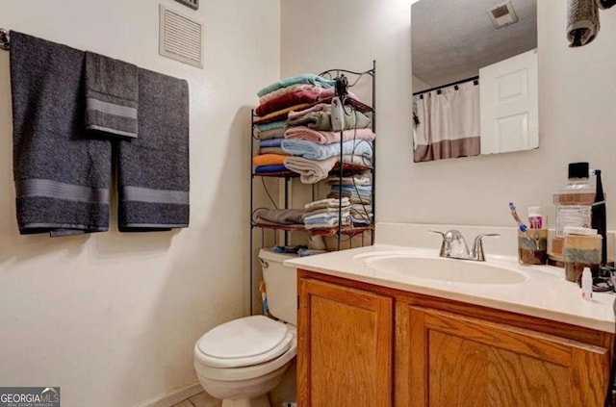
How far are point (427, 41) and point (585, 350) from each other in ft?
3.88

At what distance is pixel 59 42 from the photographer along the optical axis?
1161 millimetres

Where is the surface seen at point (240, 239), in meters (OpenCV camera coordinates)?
(-0.38, 0.20, 1.72)

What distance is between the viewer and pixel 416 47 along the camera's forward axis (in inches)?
51.1

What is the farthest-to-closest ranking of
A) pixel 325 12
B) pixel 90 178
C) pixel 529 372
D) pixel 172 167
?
pixel 325 12, pixel 172 167, pixel 90 178, pixel 529 372

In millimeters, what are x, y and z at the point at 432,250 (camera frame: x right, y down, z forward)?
(493, 187, 1206)

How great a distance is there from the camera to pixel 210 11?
5.25ft

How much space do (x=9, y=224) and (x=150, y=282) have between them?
55cm

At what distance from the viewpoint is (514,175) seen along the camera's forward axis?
1.07m

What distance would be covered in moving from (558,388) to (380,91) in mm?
1241

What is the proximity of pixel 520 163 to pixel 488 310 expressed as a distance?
65 centimetres

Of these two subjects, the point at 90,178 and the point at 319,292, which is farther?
the point at 90,178

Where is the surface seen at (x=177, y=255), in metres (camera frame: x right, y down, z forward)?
(-0.64, 0.25, 1.48)

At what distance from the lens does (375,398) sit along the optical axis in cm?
79

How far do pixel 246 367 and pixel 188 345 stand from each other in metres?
0.57

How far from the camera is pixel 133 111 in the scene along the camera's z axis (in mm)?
1244

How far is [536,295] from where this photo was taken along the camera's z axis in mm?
641

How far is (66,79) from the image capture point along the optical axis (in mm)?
1126

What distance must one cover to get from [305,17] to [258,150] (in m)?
0.83

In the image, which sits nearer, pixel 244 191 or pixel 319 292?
pixel 319 292

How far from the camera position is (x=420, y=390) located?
0.72 metres

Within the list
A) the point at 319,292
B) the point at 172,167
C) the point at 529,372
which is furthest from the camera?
the point at 172,167
